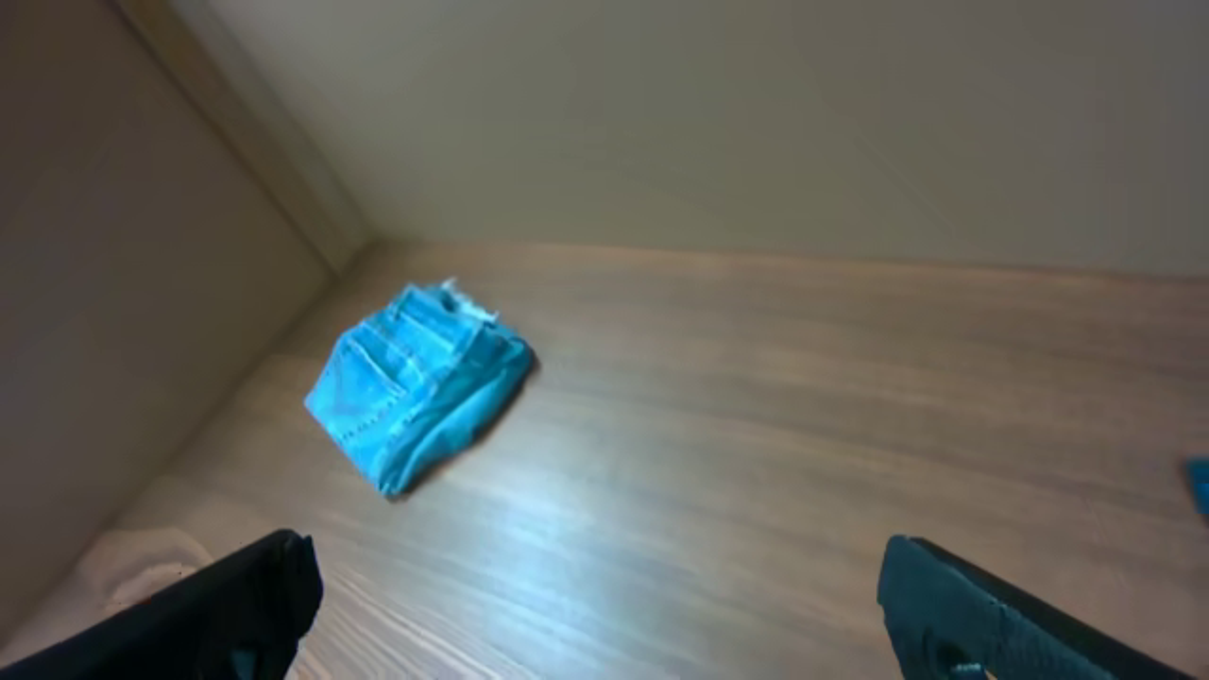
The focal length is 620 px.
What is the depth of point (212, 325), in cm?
89.2
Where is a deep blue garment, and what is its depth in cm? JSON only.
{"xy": [425, 369], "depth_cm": 72.2}
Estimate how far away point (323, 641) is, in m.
0.584
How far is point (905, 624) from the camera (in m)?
0.088
